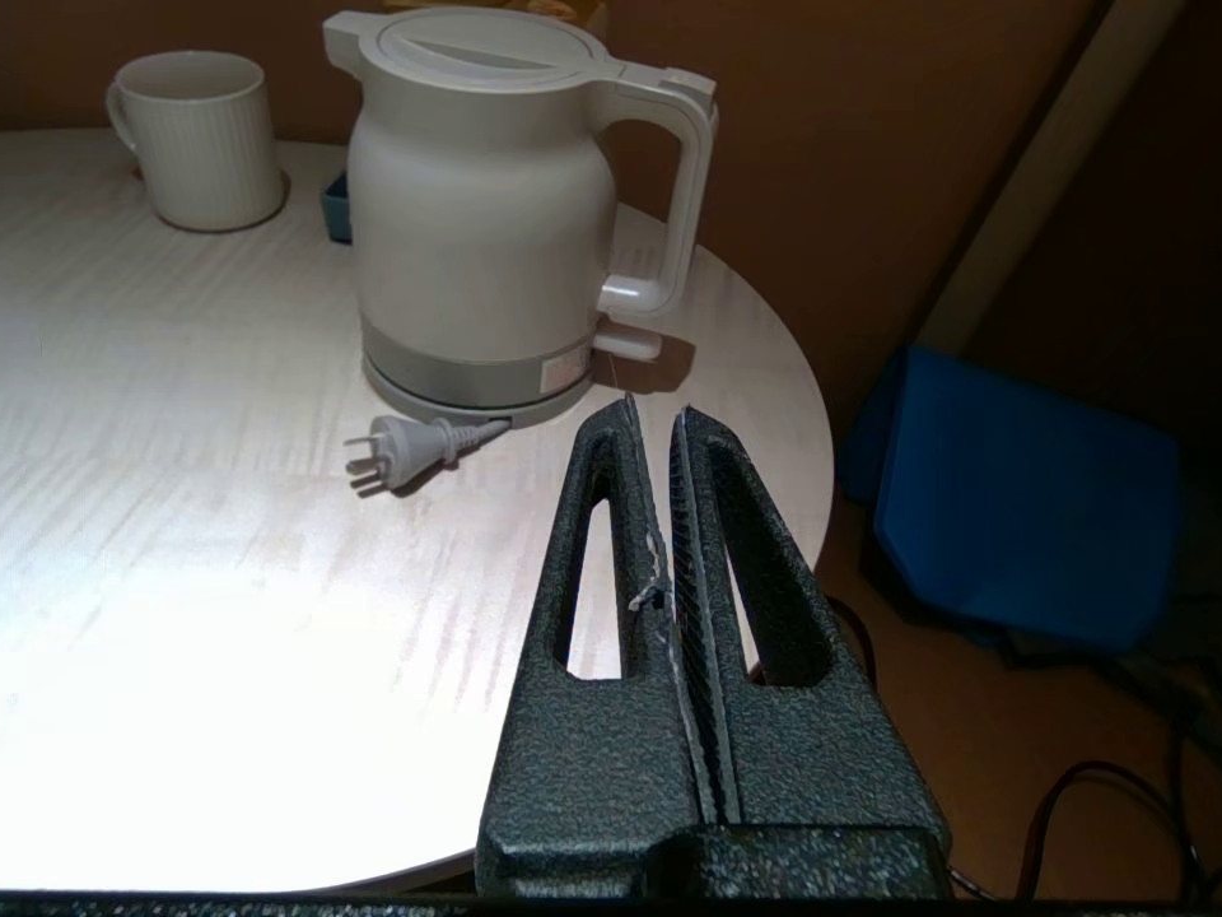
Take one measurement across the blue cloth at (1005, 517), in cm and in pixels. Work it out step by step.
Actual size: about 22.4 cm
Opposite edges: (971, 618), (1048, 392)
Apparent size = sqrt((1048 - 971)^2 + (618 - 392)^2) = 239 px
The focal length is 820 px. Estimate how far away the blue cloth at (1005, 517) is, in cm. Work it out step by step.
Depth = focal length * actual size / apparent size = 820 * 22.4 / 239 = 76.9 cm
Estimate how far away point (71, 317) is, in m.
0.502
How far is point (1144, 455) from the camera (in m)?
0.753
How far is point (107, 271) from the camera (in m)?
0.539
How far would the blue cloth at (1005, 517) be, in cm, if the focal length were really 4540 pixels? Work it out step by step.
Depth = focal length * actual size / apparent size = 4540 * 22.4 / 239 = 425.5 cm
